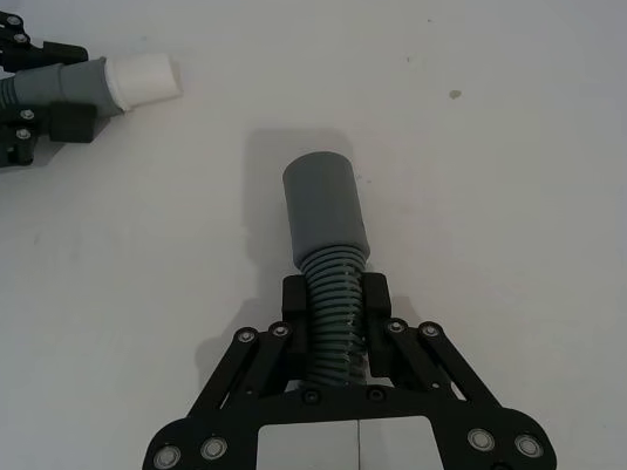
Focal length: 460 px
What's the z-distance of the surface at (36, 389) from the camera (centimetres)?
approx. 15.3 cm
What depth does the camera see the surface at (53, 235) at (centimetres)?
approx. 17.4 cm
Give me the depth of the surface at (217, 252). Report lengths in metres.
approx. 0.167 m
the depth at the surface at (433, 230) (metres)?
approx. 0.164 m
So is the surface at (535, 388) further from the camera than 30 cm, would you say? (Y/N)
N
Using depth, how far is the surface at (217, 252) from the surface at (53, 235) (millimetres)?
approx. 64 mm
